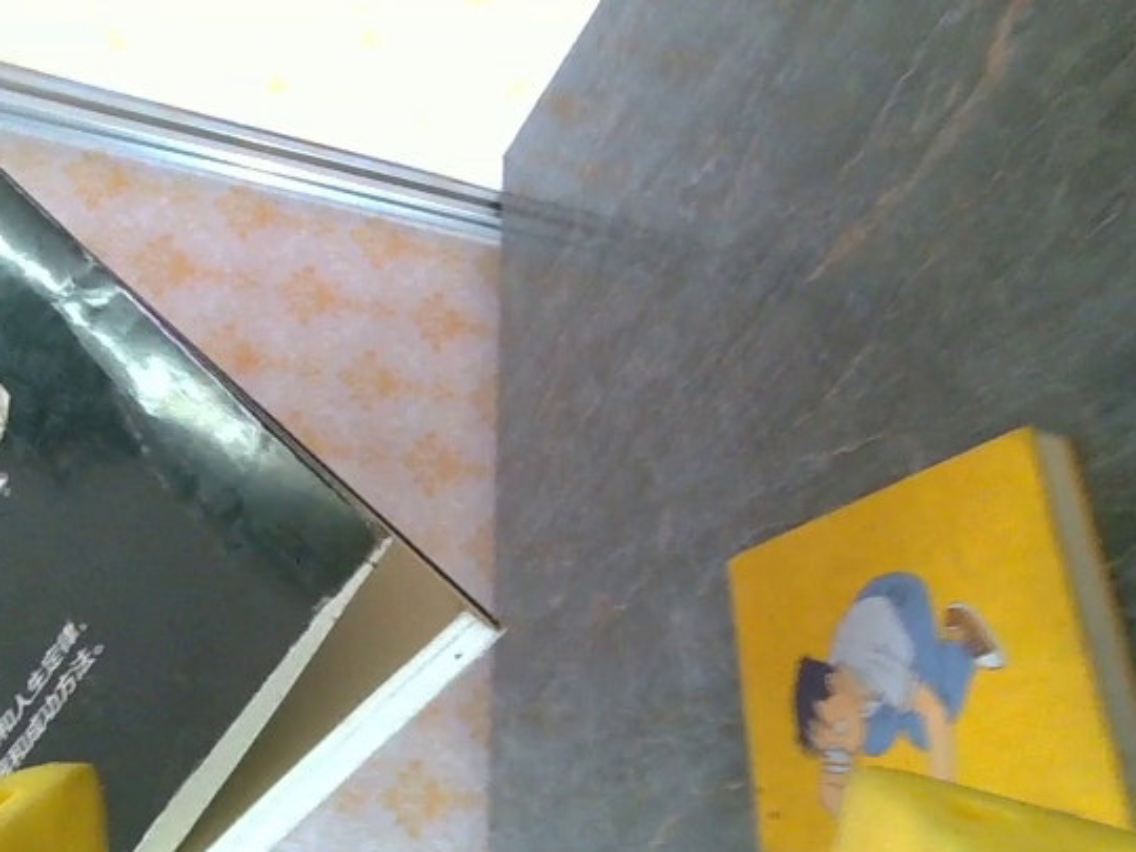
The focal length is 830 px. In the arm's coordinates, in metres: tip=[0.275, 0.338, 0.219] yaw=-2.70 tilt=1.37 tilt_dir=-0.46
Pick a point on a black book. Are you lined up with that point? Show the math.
Black book: at (22, 569)
Going straight down, the gripper lands: right of the image
Error right in the image: about -0.055 m
Error up in the image: about 0.040 m
Image right, in the arm's axes = (cos(yaw), sin(yaw)) = (cos(-2.70), sin(-2.70)) = (-0.904, -0.427)
Image up, in the arm's axes = (-sin(yaw), cos(yaw)) = (0.427, -0.904)
Move = error right * image right + error up * image up = -0.055 * (-0.904, -0.427) + 0.040 * (0.427, -0.904) = (0.067, -0.013) m
New position = tip + move = (0.275, 0.338) + (0.067, -0.013) = (0.342, 0.325) m
Distance to move = sqrt(0.067^2 + (-0.013)^2) = 0.068 m
Lined up (within 0.02 m)? 0.068 >= 0.02, so no
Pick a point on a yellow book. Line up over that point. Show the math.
Yellow book: at (926, 653)
Going straight down, the gripper lands: right of the image
Error right in the image: about -0.100 m
Error up in the image: about 0.054 m
Image right, in the arm's axes = (cos(yaw), sin(yaw)) = (cos(-2.70), sin(-2.70)) = (-0.904, -0.427)
Image up, in the arm's axes = (-sin(yaw), cos(yaw)) = (0.427, -0.904)
Move = error right * image right + error up * image up = -0.100 * (-0.904, -0.427) + 0.054 * (0.427, -0.904) = (0.113, -0.006) m
New position = tip + move = (0.275, 0.338) + (0.113, -0.006) = (0.388, 0.332) m
Distance to move = sqrt(0.113^2 + (-0.006)^2) = 0.113 m
Already lined up (within 0.02 m)? 0.113 >= 0.02, so no
